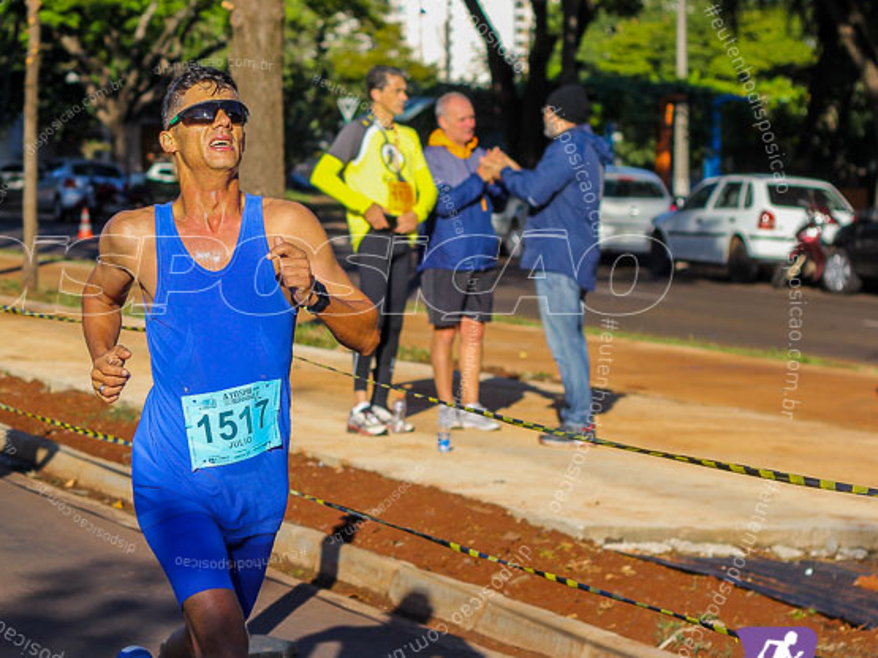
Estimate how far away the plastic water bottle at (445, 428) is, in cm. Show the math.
Edges: (446, 404), (446, 452)
True size ~ 27.2 cm
Size in the image = 452 - 404 = 48 px
Focal length ~ 1700 px
Depth = focal length * true size / size in the image = 1700 * 27.2 / 48 = 963.3 cm
